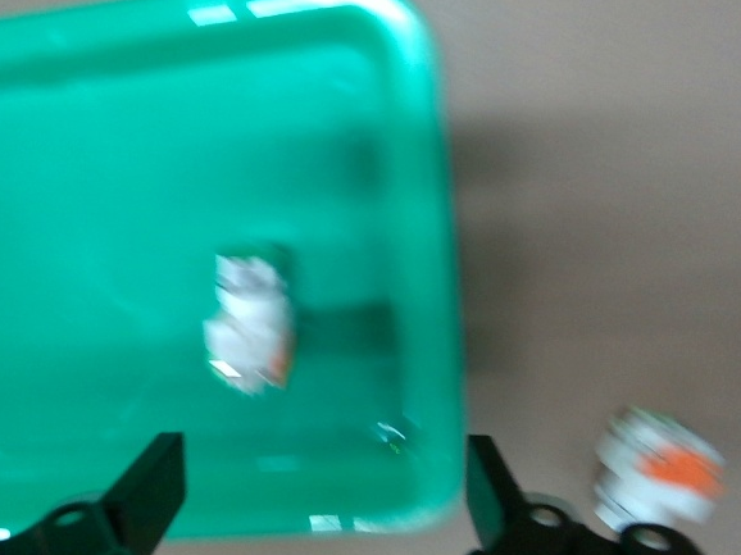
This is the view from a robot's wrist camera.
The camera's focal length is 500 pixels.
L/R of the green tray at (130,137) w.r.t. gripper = left
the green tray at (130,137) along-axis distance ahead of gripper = 7.3 cm
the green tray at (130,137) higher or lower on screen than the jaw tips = higher
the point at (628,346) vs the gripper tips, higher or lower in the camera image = higher
